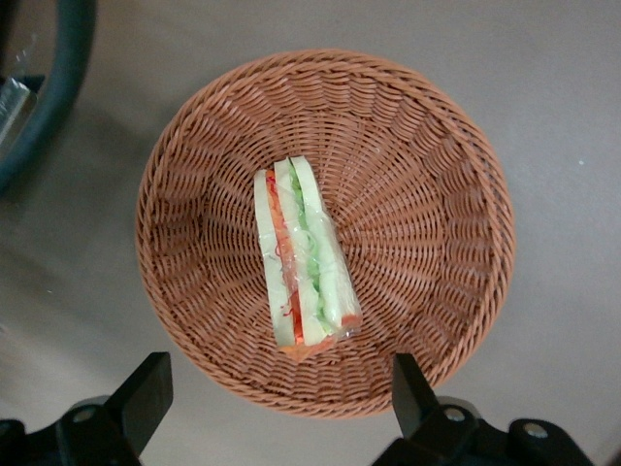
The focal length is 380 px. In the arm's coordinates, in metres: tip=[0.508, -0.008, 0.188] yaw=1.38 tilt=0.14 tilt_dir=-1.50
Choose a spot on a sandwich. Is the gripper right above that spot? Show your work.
Sandwich: pixel (311, 295)
Spot straight below the gripper: (307, 300)
Error right in the picture ≈ 0.002 m
Error up in the picture ≈ 0.002 m
Picture right, in the arm's axes = (cos(yaw), sin(yaw)) = (cos(1.38), sin(1.38)) = (0.190, 0.982)
Picture up, in the arm's axes = (-sin(yaw), cos(yaw)) = (-0.982, 0.190)
Move = error right × picture right + error up × picture up = 0.002 × (0.190, 0.982) + 0.002 × (-0.982, 0.190) = (-0.002, 0.002) m
Goal = tip + move = (0.508, -0.008) + (-0.002, 0.002) = (0.506, -0.006) m
Length of the move = √((-0.002)² + 0.002²) = 0.003 m
Lined up (within 0.02 m)? 0.003 < 0.02, so yes
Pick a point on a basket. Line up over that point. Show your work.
Basket: pixel (410, 179)
Spot straight below the gripper: (307, 300)
Error right in the picture ≈ 0.071 m
Error up in the picture ≈ 0.069 m
Picture right, in the arm's axes = (cos(yaw), sin(yaw)) = (cos(1.38), sin(1.38)) = (0.190, 0.982)
Picture up, in the arm's axes = (-sin(yaw), cos(yaw)) = (-0.982, 0.190)
Move = error right × picture right + error up × picture up = 0.071 × (0.190, 0.982) + 0.069 × (-0.982, 0.190) = (-0.054, 0.083) m
Goal = tip + move = (0.508, -0.008) + (-0.054, 0.083) = (0.454, 0.075) m
Length of the move = √((-0.054)² + 0.083²) = 0.099 m
Lined up to begin with (within 0.02 m)? 0.099 ≥ 0.02, so no
